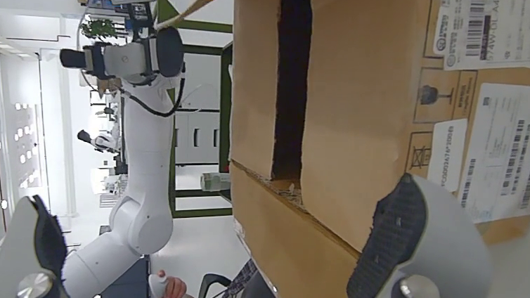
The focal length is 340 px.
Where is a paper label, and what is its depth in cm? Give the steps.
Location: (514, 121)
Opposite edges: (492, 220), (522, 86)
Apparent size = sqrt((522 - 492)**2 + (220 - 86)**2) = 137 px
Physical size ~ 9.8 cm
Depth = focal length * physical size / apparent size = 340 * 9.8 / 137 = 24.3 cm
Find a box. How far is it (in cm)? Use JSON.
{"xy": [405, 21], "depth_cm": 19.1}
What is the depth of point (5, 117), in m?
6.816
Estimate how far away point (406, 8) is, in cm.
18.9
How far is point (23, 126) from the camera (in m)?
6.918
